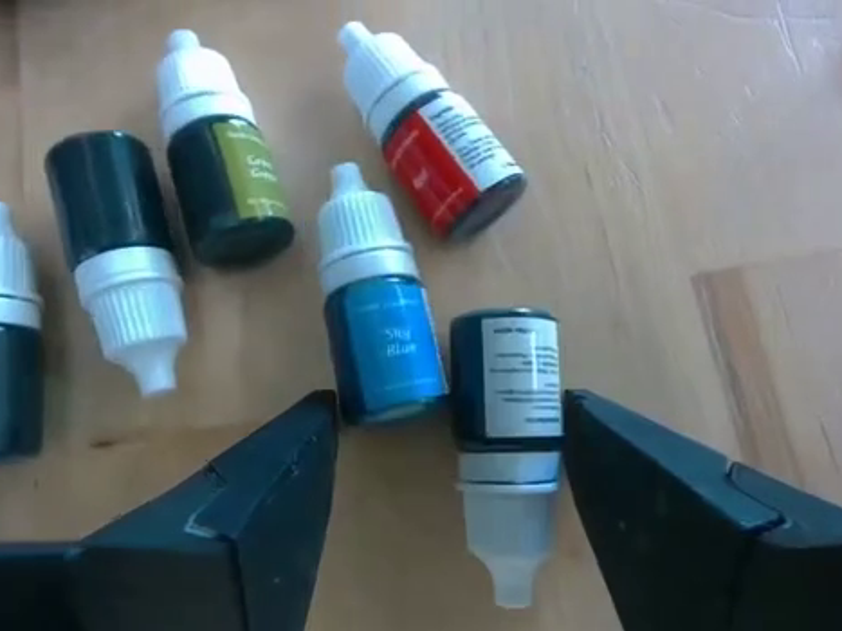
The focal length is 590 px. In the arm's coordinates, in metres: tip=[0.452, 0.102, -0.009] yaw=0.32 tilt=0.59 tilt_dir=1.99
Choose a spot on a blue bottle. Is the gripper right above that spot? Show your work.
Blue bottle: pixel (379, 334)
Going straight down, the gripper lands at: (464, 424)
Error right in the image ~ -0.014 m
Error up in the image ~ 0.014 m
Image right, in the arm's axes = (cos(yaw), sin(yaw)) = (cos(0.32), sin(0.32)) = (0.949, 0.315)
Image up, in the arm's axes = (-sin(yaw), cos(yaw)) = (-0.315, 0.949)
Move = error right * image right + error up * image up = -0.014 * (0.949, 0.315) + 0.014 * (-0.315, 0.949) = (-0.018, 0.009) m
Target = tip + move = (0.452, 0.102) + (-0.018, 0.009) = (0.434, 0.111) m
Length of the move = sqrt((-0.018)**2 + 0.009**2) = 0.02012 m
Lined up (within 0.02 m)? 0.02012 >= 0.02, so no
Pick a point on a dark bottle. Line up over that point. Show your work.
Dark bottle: pixel (509, 406)
Going straight down, the gripper lands at: (464, 424)
Error right in the image ~ 0.007 m
Error up in the image ~ 0.002 m
Image right, in the arm's axes = (cos(yaw), sin(yaw)) = (cos(0.32), sin(0.32)) = (0.949, 0.315)
Image up, in the arm's axes = (-sin(yaw), cos(yaw)) = (-0.315, 0.949)
Move = error right * image right + error up * image up = 0.007 * (0.949, 0.315) + 0.002 * (-0.315, 0.949) = (0.006, 0.004) m
Target = tip + move = (0.452, 0.102) + (0.006, 0.004) = (0.458, 0.106) m
Length of the move = sqrt(0.006**2 + 0.004**2) = 0.007 m
Already lined up (within 0.02 m)? 0.007 < 0.02, so yes
